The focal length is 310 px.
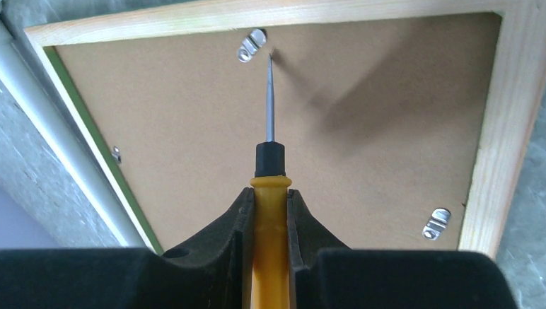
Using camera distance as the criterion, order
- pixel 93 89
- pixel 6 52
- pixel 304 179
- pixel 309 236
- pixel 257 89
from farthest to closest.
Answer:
pixel 6 52 → pixel 93 89 → pixel 304 179 → pixel 257 89 → pixel 309 236

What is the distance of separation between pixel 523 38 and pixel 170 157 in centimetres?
24.3

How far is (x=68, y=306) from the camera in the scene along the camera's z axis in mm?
31

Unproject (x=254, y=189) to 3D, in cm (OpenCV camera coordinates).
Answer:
(-0.8, 1.5, 13.5)

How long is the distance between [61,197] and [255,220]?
573mm

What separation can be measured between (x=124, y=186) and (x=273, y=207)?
0.906ft

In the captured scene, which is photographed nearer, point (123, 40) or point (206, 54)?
point (206, 54)

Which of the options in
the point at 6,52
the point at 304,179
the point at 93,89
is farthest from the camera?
the point at 6,52

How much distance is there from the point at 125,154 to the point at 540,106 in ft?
1.021

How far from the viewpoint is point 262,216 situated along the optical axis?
0.104 m

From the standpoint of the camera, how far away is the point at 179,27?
6.52 inches

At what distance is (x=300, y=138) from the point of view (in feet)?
0.584

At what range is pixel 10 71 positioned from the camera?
30.5 centimetres

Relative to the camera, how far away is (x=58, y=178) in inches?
19.22

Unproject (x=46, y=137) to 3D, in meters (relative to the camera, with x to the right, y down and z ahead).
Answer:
(-0.243, -0.018, 0.336)

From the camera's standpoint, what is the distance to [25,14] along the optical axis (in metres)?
0.274

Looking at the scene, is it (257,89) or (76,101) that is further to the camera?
(76,101)

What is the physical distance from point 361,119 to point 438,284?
0.417 feet

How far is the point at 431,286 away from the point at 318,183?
16.1cm

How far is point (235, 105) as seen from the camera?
19.1 centimetres

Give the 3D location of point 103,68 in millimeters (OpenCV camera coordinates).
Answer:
(-131, -67, 241)

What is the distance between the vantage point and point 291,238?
0.085 m

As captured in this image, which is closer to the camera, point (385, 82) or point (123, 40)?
point (385, 82)
